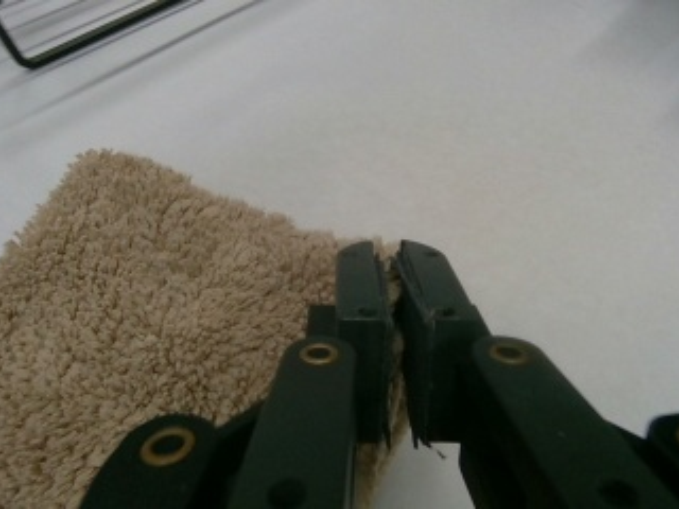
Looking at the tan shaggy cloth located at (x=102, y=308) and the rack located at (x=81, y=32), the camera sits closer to the tan shaggy cloth.
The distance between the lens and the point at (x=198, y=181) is 17 cm.
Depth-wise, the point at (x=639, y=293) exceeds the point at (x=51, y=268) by 5 cm.
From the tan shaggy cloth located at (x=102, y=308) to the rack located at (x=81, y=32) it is 18 cm.
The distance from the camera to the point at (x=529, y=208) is 18 cm.
